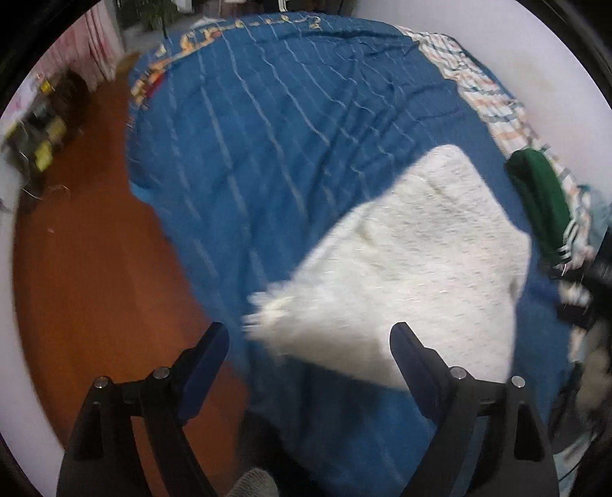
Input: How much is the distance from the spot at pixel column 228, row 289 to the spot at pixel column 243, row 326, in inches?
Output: 1.5in or so.
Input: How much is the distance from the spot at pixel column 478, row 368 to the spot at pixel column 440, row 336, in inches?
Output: 3.9in or so.
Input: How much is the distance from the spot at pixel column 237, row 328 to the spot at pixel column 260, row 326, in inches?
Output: 0.9in or so.
